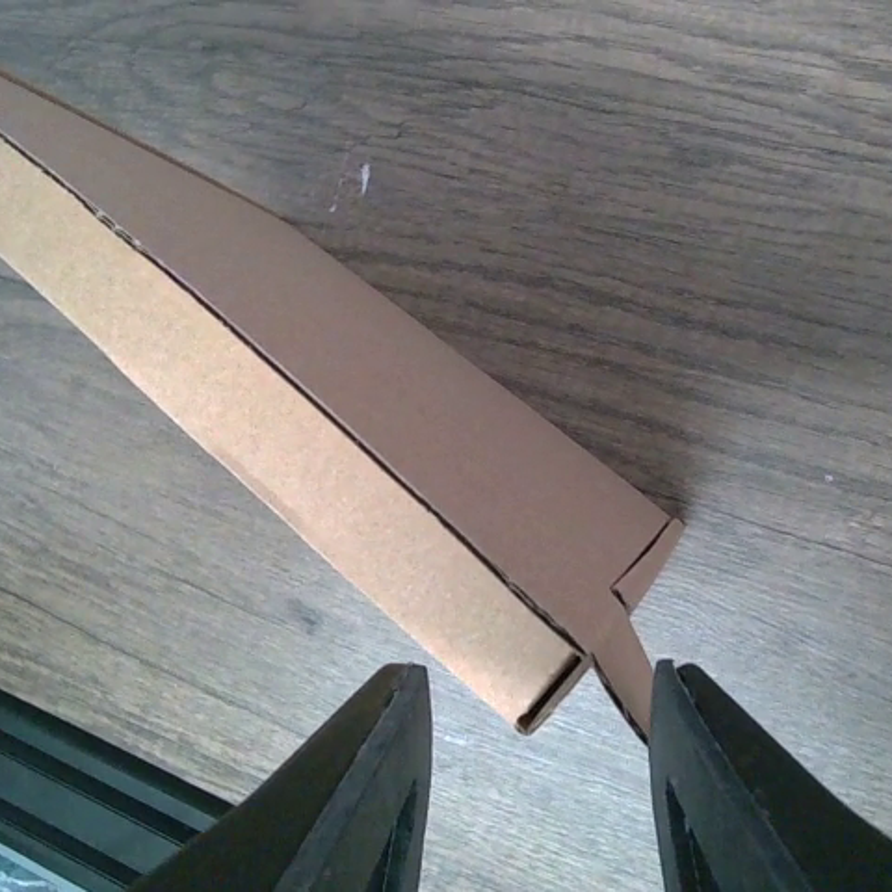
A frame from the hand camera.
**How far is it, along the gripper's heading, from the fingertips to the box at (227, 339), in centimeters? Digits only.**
6.4

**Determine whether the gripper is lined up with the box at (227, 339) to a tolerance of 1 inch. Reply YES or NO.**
NO

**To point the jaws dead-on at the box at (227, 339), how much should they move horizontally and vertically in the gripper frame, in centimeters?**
left by 6.1, then up by 3.1

